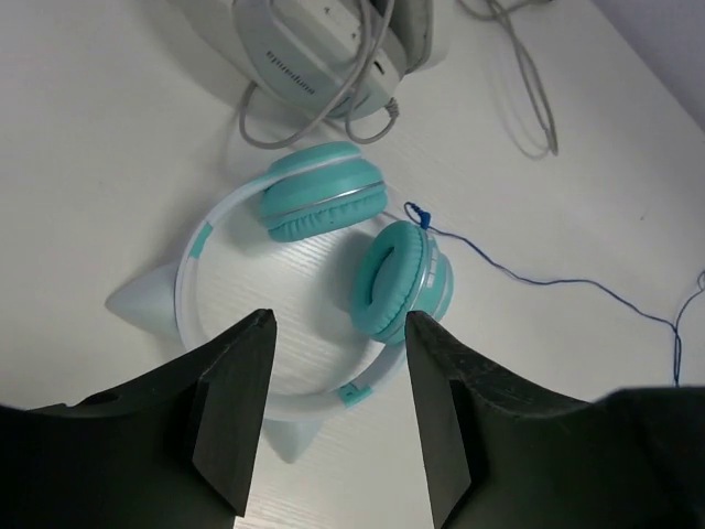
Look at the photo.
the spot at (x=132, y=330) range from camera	274 millimetres
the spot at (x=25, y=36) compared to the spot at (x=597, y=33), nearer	the spot at (x=25, y=36)
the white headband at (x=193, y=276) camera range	270 millimetres
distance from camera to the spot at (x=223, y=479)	94 millimetres
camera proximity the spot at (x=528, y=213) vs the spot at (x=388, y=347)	the spot at (x=388, y=347)
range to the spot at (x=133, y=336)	275 millimetres
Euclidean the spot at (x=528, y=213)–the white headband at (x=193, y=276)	332 millimetres
